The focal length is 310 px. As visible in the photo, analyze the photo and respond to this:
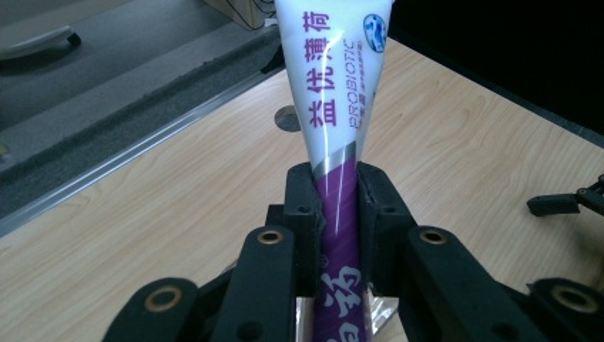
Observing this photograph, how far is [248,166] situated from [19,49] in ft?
5.33

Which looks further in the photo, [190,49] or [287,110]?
[190,49]

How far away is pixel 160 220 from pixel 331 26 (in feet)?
0.99

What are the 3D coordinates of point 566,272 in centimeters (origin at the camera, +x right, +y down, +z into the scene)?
(25.9, 10.0, 30.2)

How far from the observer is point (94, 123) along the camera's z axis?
122.5cm

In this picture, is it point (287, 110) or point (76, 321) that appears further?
point (287, 110)

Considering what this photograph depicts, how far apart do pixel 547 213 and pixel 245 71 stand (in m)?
1.32

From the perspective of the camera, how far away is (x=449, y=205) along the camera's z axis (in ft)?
1.12

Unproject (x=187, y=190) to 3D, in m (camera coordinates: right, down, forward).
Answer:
(-0.131, 0.022, 0.353)

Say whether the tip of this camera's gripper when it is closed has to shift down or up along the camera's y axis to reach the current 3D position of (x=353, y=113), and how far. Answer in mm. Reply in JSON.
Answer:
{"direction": "up", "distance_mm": 25}

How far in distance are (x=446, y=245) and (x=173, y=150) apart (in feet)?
1.23

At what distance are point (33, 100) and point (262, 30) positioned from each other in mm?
1062

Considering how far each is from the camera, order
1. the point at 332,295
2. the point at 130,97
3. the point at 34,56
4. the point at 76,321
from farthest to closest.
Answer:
the point at 34,56 > the point at 130,97 > the point at 76,321 > the point at 332,295

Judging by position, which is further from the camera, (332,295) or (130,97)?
(130,97)

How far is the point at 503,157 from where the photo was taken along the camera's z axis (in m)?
0.38

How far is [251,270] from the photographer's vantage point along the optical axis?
0.198 feet

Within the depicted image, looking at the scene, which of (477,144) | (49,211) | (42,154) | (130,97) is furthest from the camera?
(130,97)

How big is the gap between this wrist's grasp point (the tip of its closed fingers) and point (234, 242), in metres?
0.23

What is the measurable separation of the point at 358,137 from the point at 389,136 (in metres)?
0.32

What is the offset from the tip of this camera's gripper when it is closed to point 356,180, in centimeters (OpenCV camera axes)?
(0.7, -0.5, -1.9)

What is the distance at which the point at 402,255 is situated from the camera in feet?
0.25

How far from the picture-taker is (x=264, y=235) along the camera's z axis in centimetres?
7.2

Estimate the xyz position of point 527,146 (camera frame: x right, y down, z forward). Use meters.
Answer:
(0.287, -0.032, 0.390)

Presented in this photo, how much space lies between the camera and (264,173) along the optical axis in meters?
0.37

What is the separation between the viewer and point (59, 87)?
4.397ft

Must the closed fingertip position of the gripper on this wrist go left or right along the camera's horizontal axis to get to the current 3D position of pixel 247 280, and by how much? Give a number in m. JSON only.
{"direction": "left", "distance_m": 0.020}

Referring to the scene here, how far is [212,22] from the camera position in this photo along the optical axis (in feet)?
5.33
